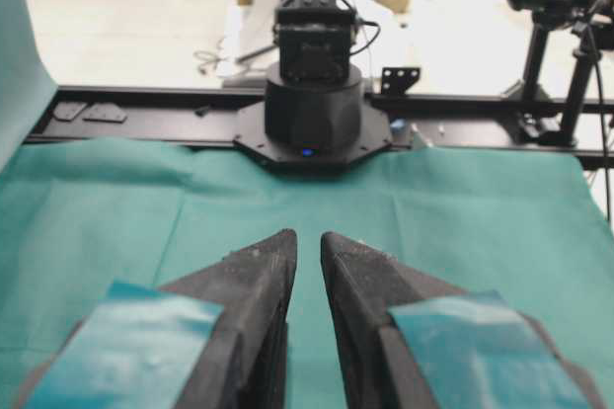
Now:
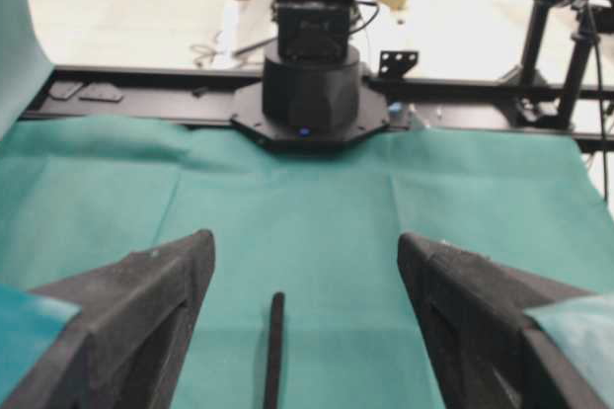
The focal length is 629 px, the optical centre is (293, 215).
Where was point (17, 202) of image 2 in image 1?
[23, 229]
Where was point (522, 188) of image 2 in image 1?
[525, 208]
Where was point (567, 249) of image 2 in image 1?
[569, 273]
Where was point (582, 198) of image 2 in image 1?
[585, 217]
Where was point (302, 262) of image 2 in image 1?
[306, 290]
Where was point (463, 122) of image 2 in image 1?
[465, 138]
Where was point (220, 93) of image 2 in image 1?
[223, 112]
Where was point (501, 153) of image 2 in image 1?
[504, 171]
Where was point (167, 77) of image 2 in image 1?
[170, 96]
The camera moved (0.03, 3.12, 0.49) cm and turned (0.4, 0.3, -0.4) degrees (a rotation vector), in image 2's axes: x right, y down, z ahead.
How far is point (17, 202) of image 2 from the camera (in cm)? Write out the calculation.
Same point in image 1: (23, 229)
Lens distortion: small
Corrected for the turn = (23, 229) rotated by (-0.4, -0.3, 0.4) degrees = (19, 232)
Shift in y = 232 - 202 = 30 px
Pixels from centre = 232 - 215 = 17 px
Depth = (focal length * move down - pixels from centre * move ahead) / shift = (629 * 3.12 - 17 * 0.49) / 30 = (1962.48 - 8.33) / 30 = 1954.15 / 30 = 65.1 cm
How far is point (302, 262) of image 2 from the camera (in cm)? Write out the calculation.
Same point in image 1: (306, 290)
Lens distortion: small
Corrected for the turn = (306, 290) rotated by (-0.4, -0.3, 0.4) degrees = (302, 295)
Shift in y = 295 - 262 = 33 px
Pixels from centre = 295 - 215 = 80 px
Depth = (focal length * move down - pixels from centre * move ahead) / shift = (629 * 3.12 - 80 * 0.49) / 33 = (1962.48 - 39.2) / 33 = 1923.28 / 33 = 58.3 cm
